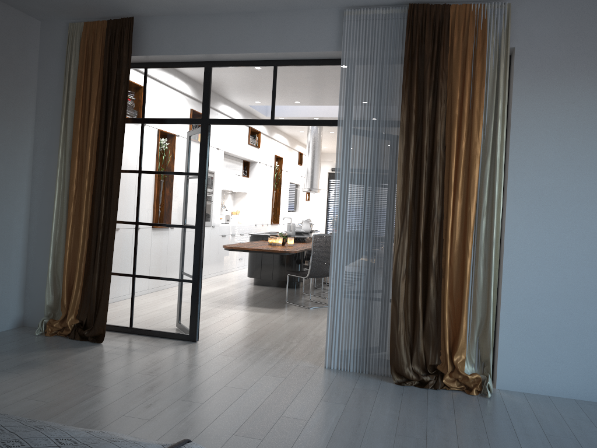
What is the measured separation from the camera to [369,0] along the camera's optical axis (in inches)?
168

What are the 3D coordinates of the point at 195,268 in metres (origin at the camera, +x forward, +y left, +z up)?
(4.97, 1.00, -0.56)

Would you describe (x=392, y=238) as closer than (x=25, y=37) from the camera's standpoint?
Yes

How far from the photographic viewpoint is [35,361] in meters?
4.11

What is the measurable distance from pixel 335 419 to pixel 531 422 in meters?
1.32

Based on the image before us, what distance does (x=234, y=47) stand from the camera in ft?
15.4

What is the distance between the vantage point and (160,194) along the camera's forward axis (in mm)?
5095

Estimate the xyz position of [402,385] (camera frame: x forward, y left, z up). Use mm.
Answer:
(4019, -809, -1363)

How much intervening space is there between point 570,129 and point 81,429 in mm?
3830

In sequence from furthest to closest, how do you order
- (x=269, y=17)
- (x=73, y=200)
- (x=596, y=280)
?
(x=73, y=200) → (x=269, y=17) → (x=596, y=280)

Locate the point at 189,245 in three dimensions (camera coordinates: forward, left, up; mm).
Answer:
(5007, 1059, -343)

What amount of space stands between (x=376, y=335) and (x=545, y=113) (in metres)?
2.21

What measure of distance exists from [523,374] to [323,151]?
13450 millimetres

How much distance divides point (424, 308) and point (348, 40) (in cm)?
232

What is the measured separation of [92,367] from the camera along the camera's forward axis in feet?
13.2

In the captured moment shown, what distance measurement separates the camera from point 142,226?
514cm

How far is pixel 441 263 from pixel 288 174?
409 inches

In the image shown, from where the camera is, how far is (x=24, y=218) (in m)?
5.15

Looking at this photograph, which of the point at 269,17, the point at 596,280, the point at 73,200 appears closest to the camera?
the point at 596,280

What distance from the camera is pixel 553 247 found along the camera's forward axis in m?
3.99

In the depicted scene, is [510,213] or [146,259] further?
[146,259]

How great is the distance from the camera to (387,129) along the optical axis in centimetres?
427

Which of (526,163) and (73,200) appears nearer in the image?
(526,163)
